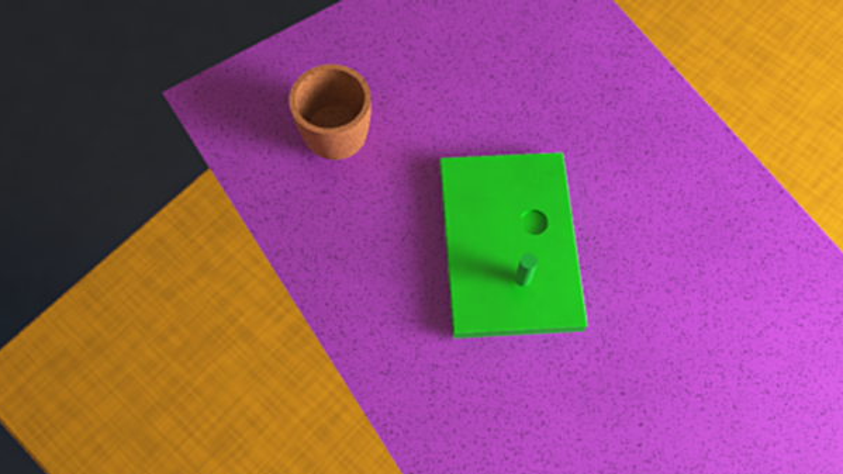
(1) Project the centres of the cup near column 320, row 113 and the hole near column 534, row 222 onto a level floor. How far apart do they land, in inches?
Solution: 5
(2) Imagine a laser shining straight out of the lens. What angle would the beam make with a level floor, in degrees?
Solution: 67
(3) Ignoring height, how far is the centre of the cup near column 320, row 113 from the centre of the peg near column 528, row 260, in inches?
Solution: 6
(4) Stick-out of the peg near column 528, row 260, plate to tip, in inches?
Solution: 1
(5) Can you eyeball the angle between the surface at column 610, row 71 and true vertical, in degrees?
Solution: 90
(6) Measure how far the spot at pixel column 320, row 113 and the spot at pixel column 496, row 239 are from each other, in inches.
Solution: 5
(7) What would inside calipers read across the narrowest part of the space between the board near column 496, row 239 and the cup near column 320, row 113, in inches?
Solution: 2
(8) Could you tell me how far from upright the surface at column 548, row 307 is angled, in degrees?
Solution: 90
